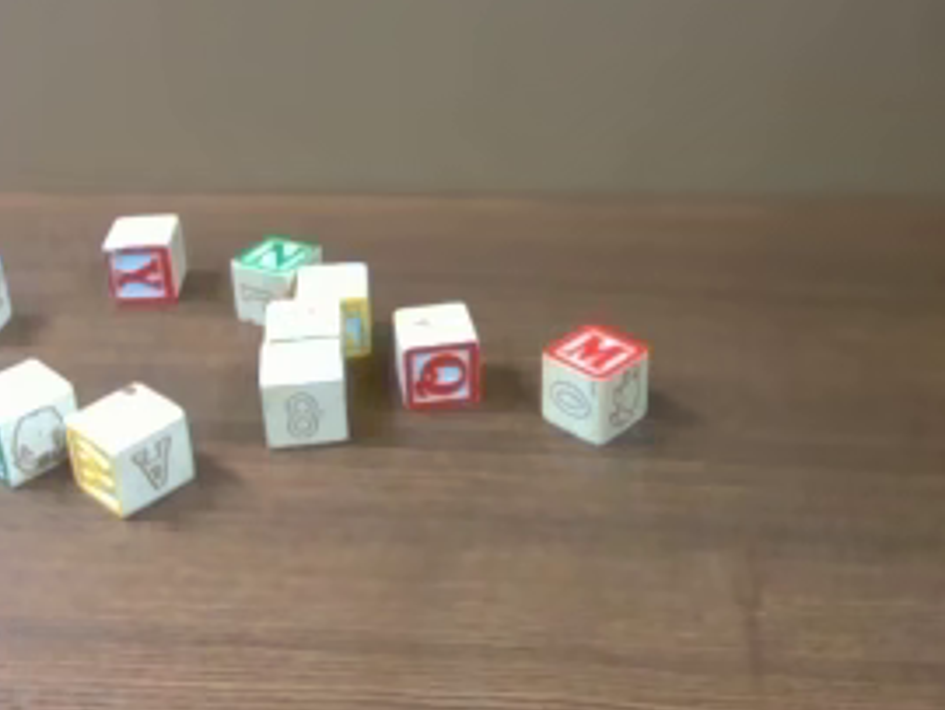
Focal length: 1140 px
Planning a pinch grasp: is the red cube narrower than the 57 mm finger gap? Answer yes or no.
yes
